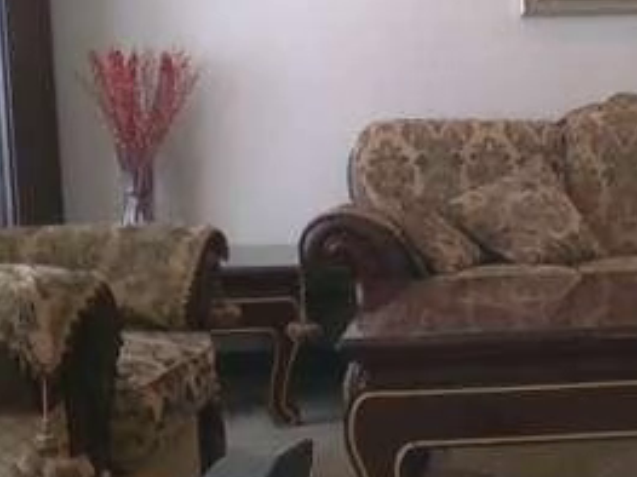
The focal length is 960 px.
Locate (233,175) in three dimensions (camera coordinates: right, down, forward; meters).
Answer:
(-0.309, -0.239, 3.760)

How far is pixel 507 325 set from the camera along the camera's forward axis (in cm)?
164.5

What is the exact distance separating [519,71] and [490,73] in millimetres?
113

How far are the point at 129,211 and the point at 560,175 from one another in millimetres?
1567

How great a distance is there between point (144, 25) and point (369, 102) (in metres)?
0.894

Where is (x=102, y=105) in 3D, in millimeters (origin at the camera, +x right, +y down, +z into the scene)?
(-753, -476, 3594)

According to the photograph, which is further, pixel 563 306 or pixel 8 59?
pixel 8 59

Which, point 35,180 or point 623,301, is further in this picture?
point 35,180

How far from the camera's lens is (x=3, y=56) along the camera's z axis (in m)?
3.423

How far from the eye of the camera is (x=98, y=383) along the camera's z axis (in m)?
1.599

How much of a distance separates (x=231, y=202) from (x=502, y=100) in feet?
3.643

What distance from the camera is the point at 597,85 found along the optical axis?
140.48 inches

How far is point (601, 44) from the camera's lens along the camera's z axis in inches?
139.99

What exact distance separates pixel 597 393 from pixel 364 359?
0.408 meters

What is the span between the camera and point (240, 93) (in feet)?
12.260

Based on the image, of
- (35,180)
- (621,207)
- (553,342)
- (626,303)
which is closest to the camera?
(553,342)

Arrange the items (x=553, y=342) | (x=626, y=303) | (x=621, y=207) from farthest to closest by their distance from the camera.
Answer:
(x=621, y=207), (x=626, y=303), (x=553, y=342)

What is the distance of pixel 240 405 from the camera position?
327.8 cm

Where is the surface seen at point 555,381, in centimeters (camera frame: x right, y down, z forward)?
(41.1, 24.9, 161.4)

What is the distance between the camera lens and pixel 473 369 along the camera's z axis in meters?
1.627

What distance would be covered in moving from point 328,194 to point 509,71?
0.843m

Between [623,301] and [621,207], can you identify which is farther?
[621,207]

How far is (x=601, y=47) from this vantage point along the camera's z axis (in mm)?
3557
